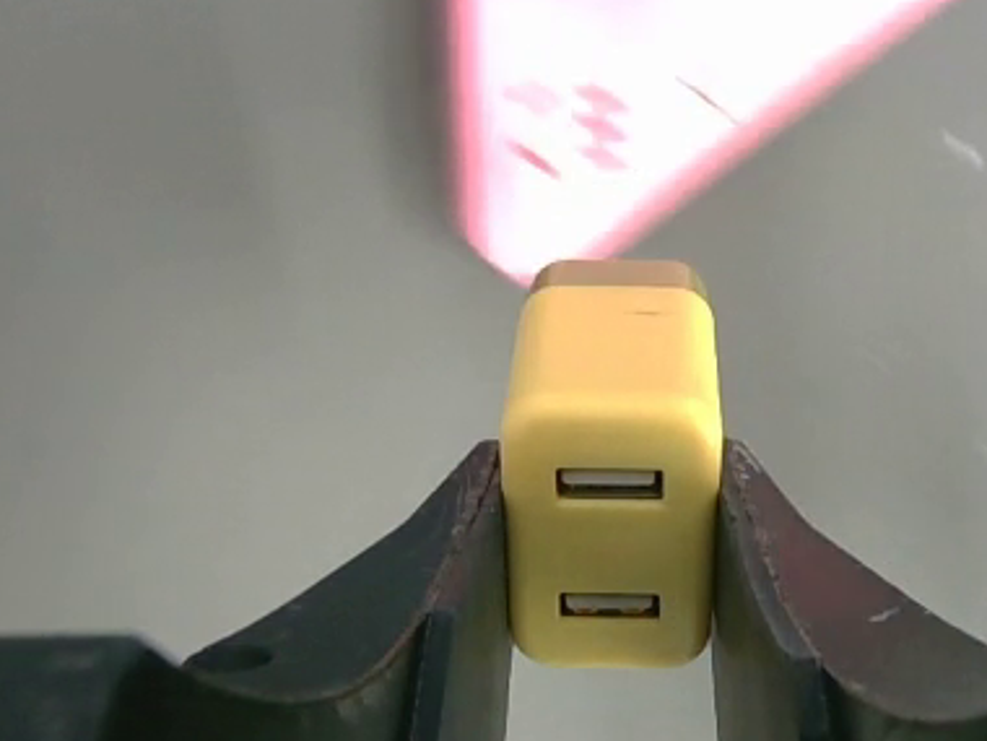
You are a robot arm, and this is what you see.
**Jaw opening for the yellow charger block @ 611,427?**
1.0 inches

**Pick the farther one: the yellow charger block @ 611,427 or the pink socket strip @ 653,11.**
the pink socket strip

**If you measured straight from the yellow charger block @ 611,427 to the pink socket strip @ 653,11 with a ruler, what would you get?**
5.2 inches

